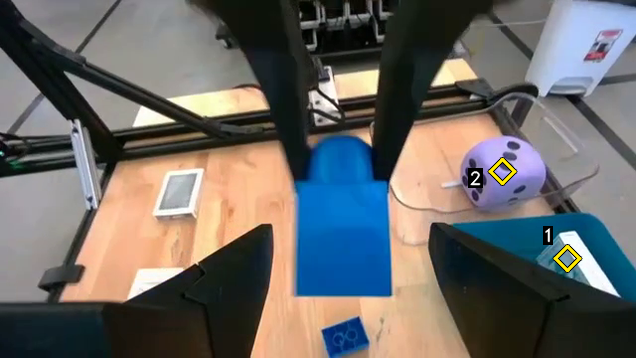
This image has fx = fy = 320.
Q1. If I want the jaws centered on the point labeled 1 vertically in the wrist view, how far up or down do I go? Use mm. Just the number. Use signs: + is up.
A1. -154

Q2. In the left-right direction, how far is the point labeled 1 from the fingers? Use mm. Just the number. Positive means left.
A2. -270

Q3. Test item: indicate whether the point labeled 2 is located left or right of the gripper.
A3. right

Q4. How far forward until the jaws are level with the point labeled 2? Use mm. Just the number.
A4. 296

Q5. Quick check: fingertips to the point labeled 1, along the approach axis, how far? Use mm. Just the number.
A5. 211

